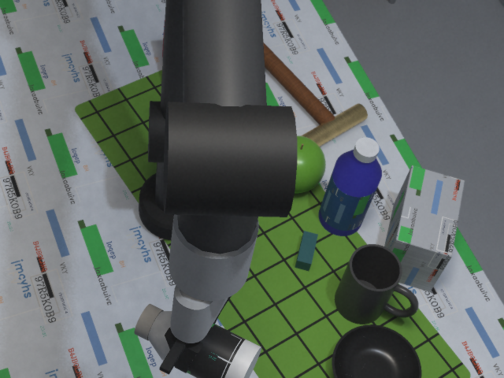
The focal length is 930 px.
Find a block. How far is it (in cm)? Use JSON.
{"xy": [306, 250], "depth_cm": 122.6}
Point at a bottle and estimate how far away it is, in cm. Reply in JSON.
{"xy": [215, 351], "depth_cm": 79.2}
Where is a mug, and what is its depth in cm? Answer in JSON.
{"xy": [375, 275], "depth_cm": 120.8}
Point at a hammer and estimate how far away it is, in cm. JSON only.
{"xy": [313, 104], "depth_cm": 135.9}
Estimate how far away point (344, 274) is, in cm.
116.3
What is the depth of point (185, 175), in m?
0.57
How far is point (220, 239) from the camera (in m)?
0.63
